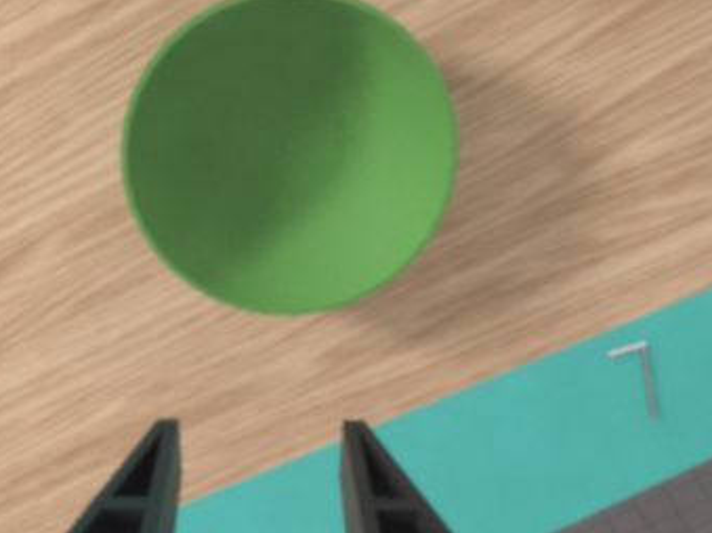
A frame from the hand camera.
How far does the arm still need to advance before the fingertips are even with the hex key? about 26.0 cm
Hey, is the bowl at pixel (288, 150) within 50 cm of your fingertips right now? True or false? true
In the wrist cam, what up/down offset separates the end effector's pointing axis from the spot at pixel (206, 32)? 4.7 cm up
